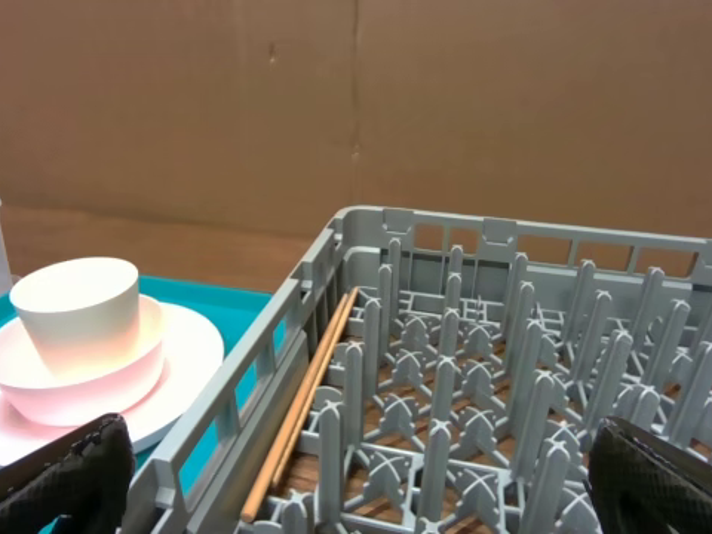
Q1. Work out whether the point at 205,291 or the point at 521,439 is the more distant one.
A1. The point at 205,291.

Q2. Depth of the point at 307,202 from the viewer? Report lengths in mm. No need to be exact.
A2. Approx. 629 mm.

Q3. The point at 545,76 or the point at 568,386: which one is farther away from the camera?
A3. The point at 545,76.

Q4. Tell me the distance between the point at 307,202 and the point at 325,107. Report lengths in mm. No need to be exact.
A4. Approx. 123 mm.

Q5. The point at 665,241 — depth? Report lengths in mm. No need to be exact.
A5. Approx. 381 mm.

